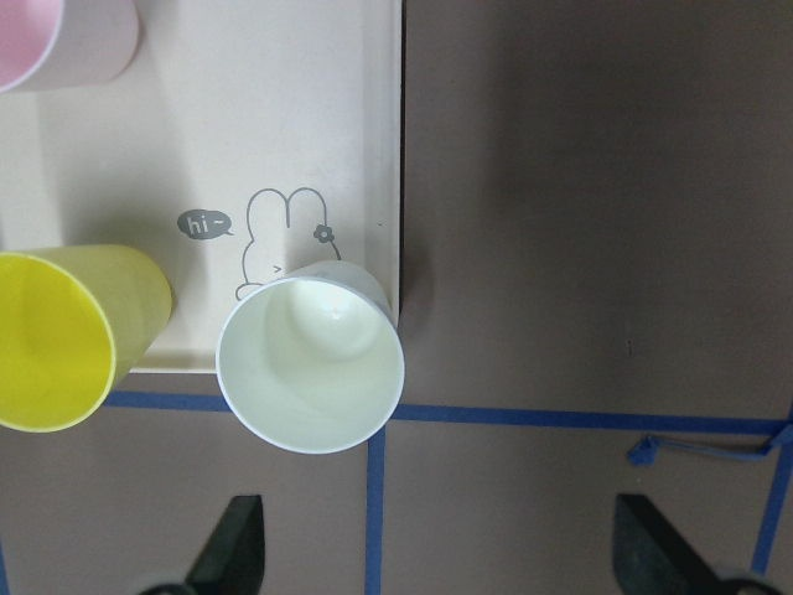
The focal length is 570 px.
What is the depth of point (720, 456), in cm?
33.3
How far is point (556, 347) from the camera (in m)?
0.318
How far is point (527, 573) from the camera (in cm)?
35.8
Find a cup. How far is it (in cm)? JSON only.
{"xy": [53, 296], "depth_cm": 28.6}
